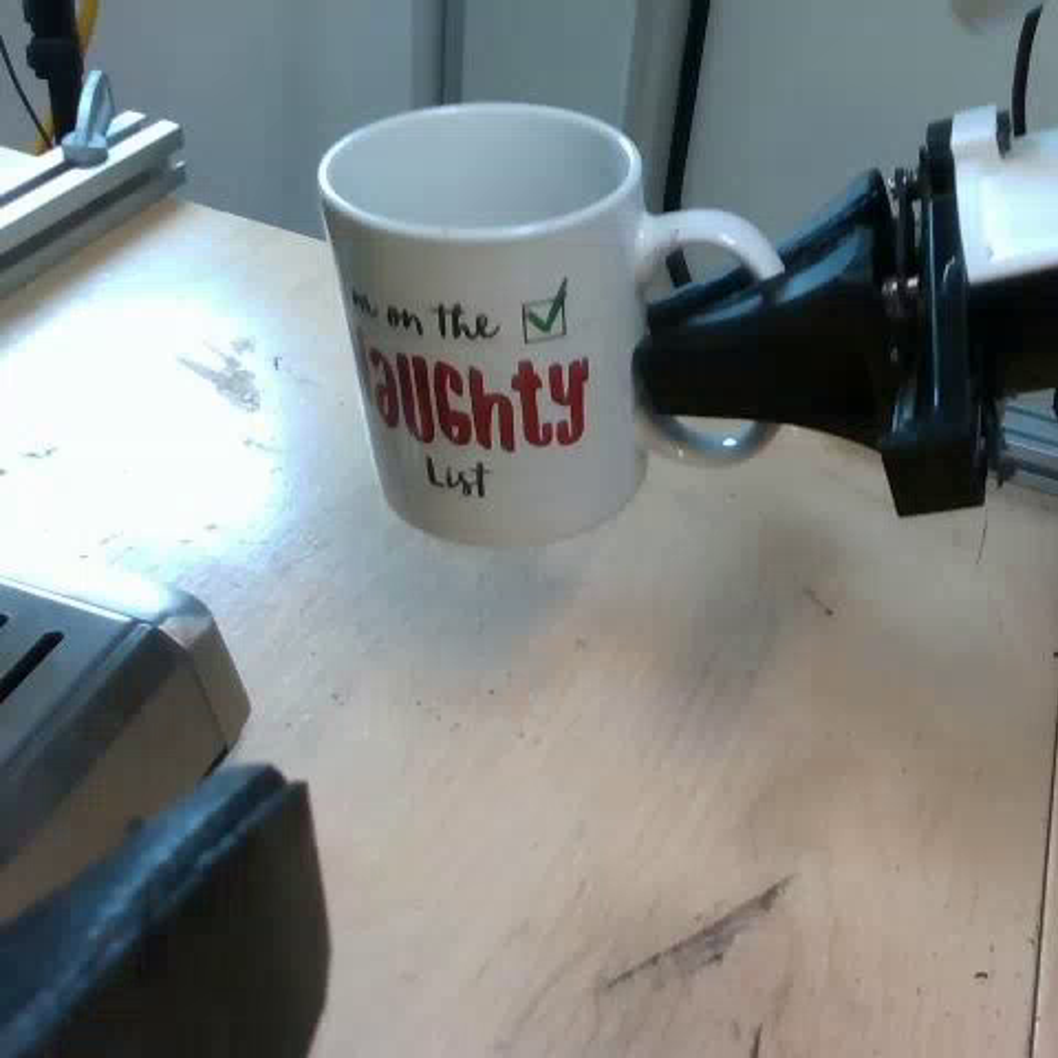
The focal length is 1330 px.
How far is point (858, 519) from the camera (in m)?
0.549
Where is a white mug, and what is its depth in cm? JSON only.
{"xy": [497, 241], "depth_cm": 30.8}
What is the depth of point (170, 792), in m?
0.359
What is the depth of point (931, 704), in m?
0.469
